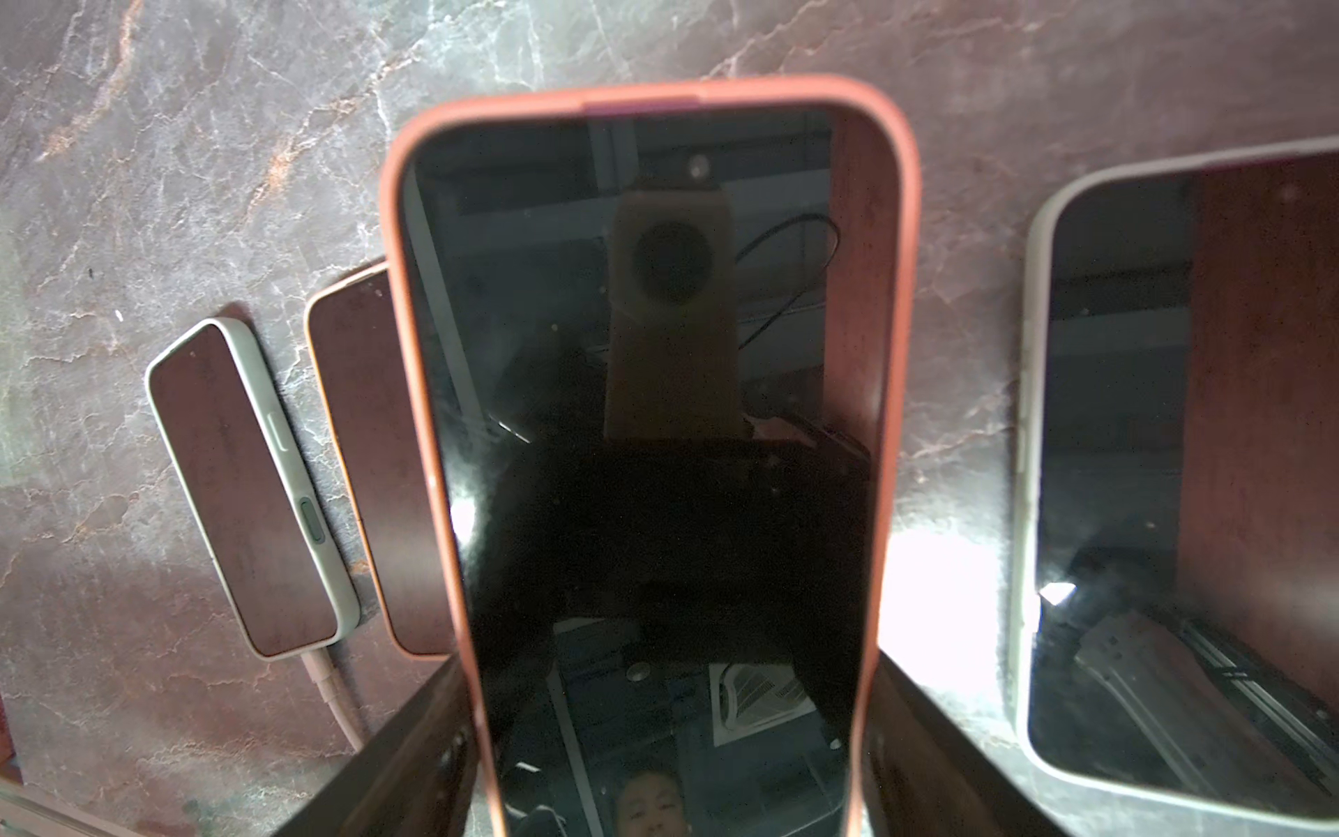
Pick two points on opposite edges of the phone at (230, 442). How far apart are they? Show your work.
Actual size ~ 15.0 cm
Edges: (187, 332), (311, 648)
Apparent size = sqrt((311 - 187)**2 + (648 - 332)**2) = 339 px
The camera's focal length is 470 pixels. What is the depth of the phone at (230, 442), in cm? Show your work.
Depth = focal length * actual size / apparent size = 470 * 15.0 / 339 = 20.8 cm
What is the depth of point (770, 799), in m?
0.09
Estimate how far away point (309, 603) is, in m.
0.22
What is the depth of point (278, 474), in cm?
21.2
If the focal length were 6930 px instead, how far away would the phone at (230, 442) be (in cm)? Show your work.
Depth = focal length * actual size / apparent size = 6930 * 15.0 / 339 = 306.6 cm
